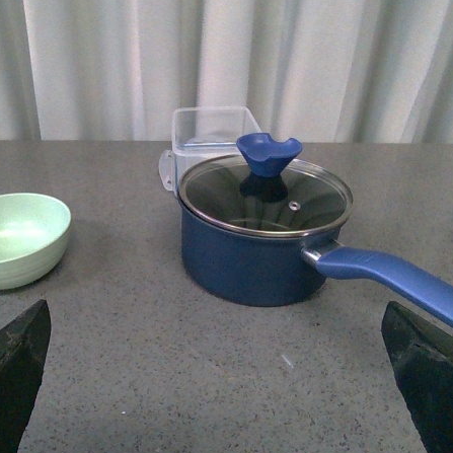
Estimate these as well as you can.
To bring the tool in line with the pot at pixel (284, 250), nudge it right.
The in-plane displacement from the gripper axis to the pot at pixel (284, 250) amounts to 81 mm right and 120 mm down.
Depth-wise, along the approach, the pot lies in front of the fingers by 202 mm.
